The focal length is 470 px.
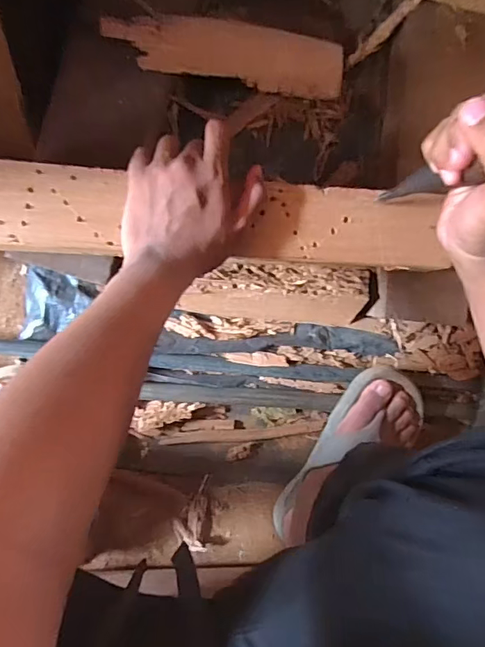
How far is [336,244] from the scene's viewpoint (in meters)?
0.47

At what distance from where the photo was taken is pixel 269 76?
56.5cm

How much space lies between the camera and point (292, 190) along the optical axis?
450mm

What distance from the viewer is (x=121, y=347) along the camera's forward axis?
293 millimetres

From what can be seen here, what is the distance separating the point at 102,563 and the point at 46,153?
0.53 m

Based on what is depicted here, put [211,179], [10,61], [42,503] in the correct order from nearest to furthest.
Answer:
1. [42,503]
2. [211,179]
3. [10,61]

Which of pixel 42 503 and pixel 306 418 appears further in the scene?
pixel 306 418

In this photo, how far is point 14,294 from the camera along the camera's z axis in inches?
24.36

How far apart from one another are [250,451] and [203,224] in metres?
0.36

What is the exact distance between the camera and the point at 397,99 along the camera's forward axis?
0.60 m

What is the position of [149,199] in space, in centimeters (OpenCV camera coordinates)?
(-8.0, -10.7, 40.3)

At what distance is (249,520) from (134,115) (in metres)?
0.56

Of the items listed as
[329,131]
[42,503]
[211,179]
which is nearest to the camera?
[42,503]

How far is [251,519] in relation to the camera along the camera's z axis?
667 mm

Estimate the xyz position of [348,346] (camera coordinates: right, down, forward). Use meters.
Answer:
(0.144, 0.032, 0.637)

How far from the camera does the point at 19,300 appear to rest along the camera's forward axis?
618 millimetres

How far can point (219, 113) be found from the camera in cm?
61.1

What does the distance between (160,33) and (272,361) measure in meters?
0.40

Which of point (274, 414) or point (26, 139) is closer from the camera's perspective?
point (26, 139)

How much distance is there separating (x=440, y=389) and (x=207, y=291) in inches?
14.00

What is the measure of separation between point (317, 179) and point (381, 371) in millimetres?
268

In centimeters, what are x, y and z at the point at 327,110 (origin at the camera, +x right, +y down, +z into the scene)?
(11.1, -27.6, 60.9)

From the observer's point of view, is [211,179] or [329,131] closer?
[211,179]
